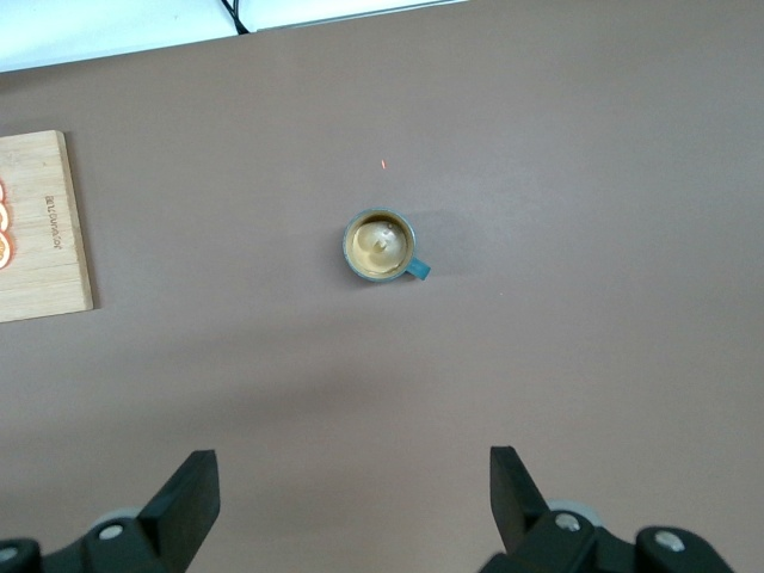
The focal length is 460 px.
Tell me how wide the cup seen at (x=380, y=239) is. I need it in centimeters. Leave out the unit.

9.0

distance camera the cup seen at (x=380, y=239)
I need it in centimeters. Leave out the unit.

60.8

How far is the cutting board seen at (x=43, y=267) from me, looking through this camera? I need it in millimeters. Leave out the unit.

603

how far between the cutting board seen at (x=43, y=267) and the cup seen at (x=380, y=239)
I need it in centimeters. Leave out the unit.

44.5

